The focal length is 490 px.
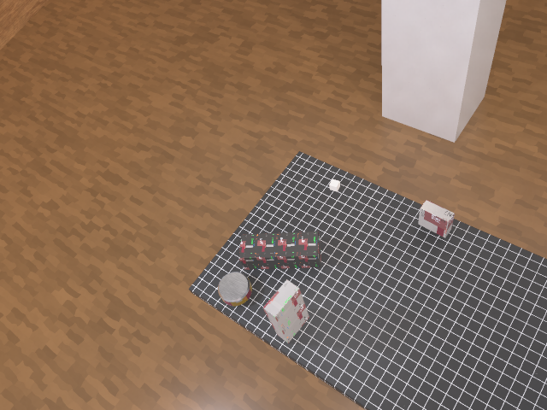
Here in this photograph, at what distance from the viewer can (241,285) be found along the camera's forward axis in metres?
1.27

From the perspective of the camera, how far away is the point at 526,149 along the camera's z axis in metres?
2.43

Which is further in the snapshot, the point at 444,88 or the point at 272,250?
the point at 444,88

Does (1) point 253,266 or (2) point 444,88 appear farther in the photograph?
(2) point 444,88

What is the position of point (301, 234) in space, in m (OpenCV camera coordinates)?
(0.072, 0.076, 1.280)

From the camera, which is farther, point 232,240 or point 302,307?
point 232,240

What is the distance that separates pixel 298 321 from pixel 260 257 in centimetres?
19.2

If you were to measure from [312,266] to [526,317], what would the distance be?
1.678 feet

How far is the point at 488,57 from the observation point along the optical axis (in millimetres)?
2357

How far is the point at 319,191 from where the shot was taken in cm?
142.5

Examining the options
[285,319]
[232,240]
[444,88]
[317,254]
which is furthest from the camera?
[444,88]

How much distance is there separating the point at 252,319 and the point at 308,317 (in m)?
0.14

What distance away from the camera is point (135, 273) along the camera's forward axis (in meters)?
2.46

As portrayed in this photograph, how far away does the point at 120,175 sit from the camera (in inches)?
111.88

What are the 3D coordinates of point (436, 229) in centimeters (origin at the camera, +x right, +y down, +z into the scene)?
(41.8, 6.3, 126.9)

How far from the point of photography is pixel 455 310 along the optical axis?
3.829 feet

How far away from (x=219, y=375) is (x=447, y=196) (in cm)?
133.8

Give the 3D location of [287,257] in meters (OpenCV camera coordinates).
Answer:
(0.036, 0.134, 1.255)

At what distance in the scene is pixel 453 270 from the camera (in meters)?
1.22

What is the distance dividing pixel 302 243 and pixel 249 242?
0.455 feet

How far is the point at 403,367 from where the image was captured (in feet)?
3.67

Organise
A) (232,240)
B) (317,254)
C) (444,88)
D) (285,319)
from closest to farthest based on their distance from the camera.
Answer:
(285,319)
(317,254)
(232,240)
(444,88)

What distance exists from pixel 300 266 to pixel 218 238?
123.5 centimetres
